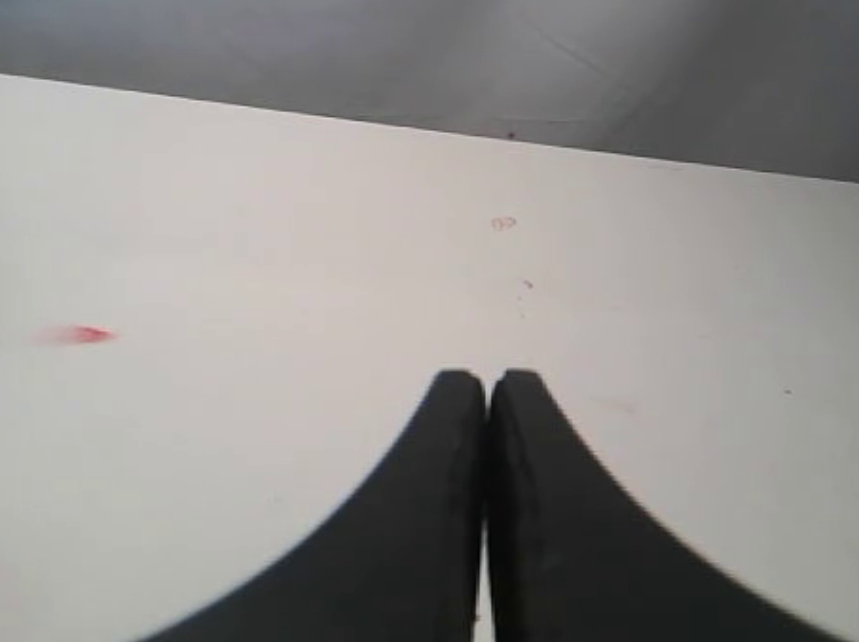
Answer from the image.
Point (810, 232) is 0.0 centimetres above the work surface.
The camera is 28.3 centimetres above the work surface.
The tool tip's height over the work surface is 19.6 centimetres.
